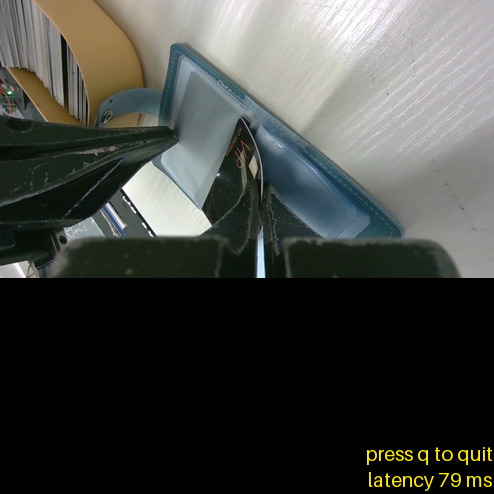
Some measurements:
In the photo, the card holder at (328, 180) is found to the right of the gripper.
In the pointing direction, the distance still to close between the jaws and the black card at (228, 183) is 0.4 inches.
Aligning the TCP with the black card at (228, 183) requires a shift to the left.
